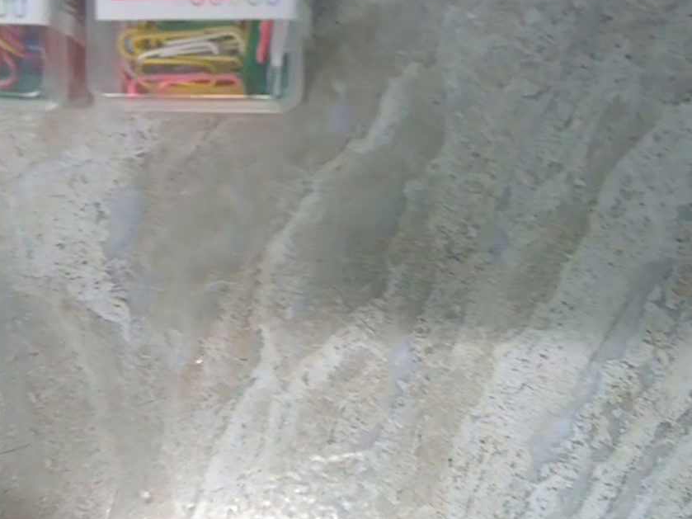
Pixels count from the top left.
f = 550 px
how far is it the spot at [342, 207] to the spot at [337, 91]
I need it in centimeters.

2.9 centimeters

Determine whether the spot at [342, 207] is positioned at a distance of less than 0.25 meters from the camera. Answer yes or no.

Yes

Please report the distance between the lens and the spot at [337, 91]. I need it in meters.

0.155 meters

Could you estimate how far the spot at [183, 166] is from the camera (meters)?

0.156 meters

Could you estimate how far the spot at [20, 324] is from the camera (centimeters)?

15.9 centimeters

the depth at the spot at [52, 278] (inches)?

6.2 inches

